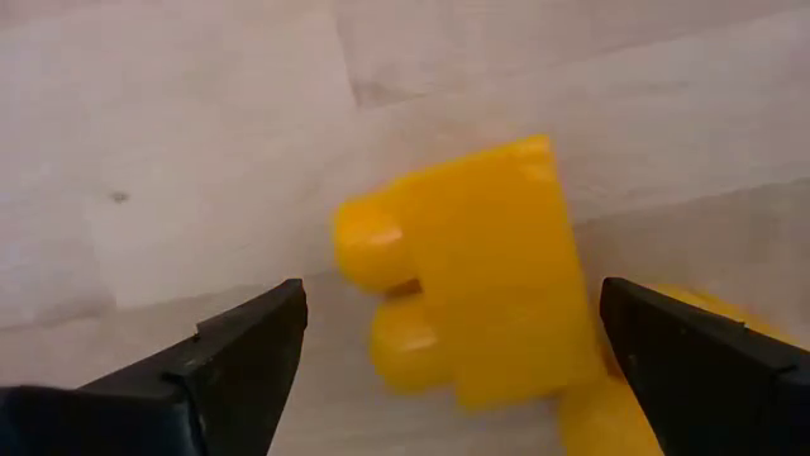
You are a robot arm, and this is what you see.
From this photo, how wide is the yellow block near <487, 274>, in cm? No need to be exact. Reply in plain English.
A gripper closing on the yellow block near <487, 274> needs an opening of about 6 centimeters.
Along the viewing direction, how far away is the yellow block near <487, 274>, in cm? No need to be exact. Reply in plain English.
The distance between the camera and the yellow block near <487, 274> comes out to 10 centimeters.
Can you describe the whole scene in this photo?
A blurry view looks down at a pale, wood-like surface with a yellow-orange object near the middle, which has a blocky body and two rounded bumps on its left side. Another yellow object is partly hidden at the lower right. Two dark gripper fingers reach in from the bottom corners.
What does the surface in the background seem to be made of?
Light wood or wood-look planks
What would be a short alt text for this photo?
Gripper above yellow-orange blocky objects
